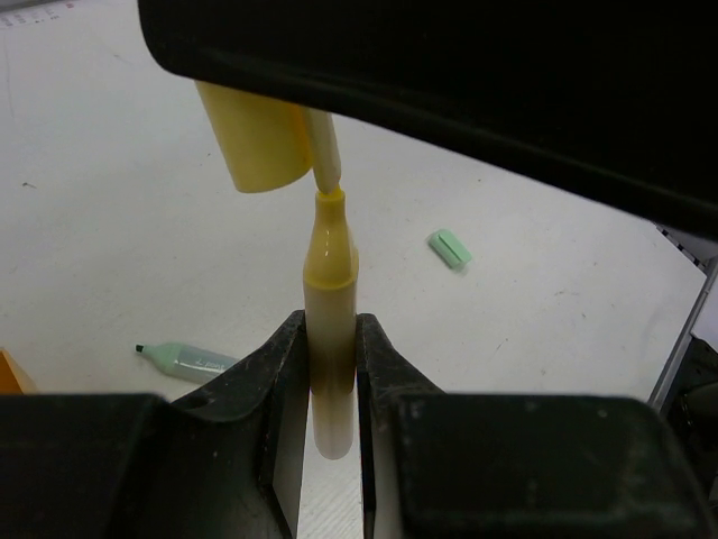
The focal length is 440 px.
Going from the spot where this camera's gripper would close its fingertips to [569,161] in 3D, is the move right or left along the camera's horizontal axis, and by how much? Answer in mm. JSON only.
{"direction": "right", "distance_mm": 30}

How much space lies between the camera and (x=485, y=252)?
1.591 ft

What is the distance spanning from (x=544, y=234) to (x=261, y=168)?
1.698 ft

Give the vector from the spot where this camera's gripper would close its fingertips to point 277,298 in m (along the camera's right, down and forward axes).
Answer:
(-0.058, 0.004, 0.235)

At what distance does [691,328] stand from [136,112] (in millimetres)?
675

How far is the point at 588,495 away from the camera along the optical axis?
29mm

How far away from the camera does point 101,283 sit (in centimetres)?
34.2

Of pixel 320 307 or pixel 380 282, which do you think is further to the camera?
pixel 380 282

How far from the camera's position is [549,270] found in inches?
19.84

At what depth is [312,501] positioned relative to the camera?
1.056ft

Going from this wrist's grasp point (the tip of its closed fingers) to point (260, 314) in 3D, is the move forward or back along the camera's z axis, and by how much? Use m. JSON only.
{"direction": "forward", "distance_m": 0.223}

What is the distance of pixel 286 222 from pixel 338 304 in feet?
1.044

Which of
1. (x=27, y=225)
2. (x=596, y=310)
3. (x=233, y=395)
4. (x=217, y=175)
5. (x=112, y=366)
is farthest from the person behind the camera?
(x=596, y=310)

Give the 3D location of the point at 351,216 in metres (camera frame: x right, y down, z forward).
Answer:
(0.001, -0.058, 0.449)

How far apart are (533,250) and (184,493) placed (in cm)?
52.1

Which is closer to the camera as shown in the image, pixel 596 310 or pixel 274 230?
pixel 274 230

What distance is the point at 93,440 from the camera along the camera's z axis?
0.105 ft

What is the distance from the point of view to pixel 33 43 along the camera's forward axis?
1.379ft

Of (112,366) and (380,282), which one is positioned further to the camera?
(380,282)

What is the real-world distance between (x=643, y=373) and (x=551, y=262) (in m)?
0.155

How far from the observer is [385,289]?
1.388ft

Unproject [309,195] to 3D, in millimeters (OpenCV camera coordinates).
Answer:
(-42, -78, 443)

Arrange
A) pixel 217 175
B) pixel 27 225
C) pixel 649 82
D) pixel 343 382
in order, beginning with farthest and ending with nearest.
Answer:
pixel 217 175 > pixel 27 225 > pixel 343 382 > pixel 649 82

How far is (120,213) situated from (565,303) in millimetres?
459

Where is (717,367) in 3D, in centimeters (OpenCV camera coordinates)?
(43.0, 11.0, 51.0)

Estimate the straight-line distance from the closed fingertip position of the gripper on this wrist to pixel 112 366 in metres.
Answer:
0.245

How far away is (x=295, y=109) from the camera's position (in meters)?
0.076
